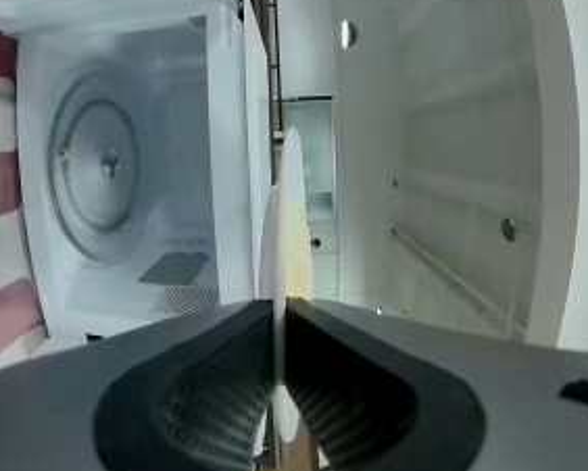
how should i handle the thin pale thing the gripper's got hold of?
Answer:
keep a steady, gentle grip on it and don't knock its edges against anything.
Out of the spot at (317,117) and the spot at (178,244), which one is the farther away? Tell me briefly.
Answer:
It would be the spot at (317,117).
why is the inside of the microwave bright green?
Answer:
it isn't green, it's a pale whitish grey
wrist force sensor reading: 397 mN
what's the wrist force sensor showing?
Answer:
397 mN
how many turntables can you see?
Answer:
just one
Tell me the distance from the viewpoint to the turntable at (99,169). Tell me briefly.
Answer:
35.0 cm from the camera.
